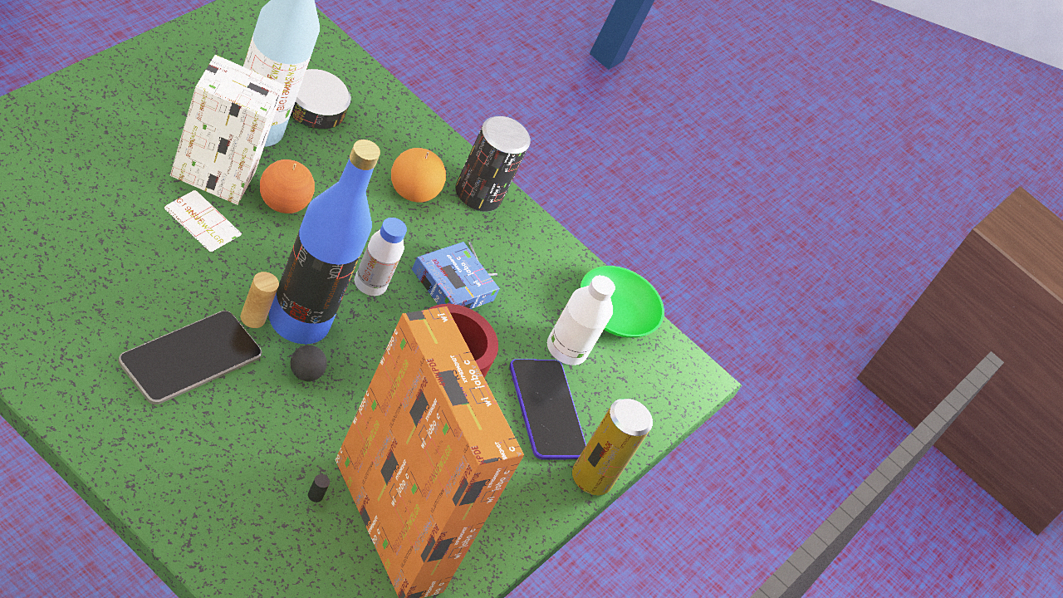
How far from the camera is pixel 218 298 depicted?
2.188 meters

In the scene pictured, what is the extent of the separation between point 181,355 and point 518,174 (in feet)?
6.149

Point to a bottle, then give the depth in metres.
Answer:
(582, 321), 2.253 metres

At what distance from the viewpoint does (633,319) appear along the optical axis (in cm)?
239.7

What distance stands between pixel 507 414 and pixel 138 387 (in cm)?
44.8

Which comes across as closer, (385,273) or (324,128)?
(385,273)

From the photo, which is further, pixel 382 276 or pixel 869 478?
pixel 382 276

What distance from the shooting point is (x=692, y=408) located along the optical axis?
2.337m

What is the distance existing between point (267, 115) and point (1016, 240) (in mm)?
1844

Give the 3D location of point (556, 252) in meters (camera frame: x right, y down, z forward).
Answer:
(0.034, -0.061, 2.433)

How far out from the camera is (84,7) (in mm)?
3786

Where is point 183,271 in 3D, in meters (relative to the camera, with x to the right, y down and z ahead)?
(-0.417, -0.033, 2.196)

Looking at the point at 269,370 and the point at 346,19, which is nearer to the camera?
the point at 269,370

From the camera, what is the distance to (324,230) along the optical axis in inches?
80.67

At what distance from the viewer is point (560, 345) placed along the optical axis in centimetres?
229.5

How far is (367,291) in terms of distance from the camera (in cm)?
226.7

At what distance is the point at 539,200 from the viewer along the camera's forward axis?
3882 millimetres

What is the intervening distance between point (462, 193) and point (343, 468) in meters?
0.492
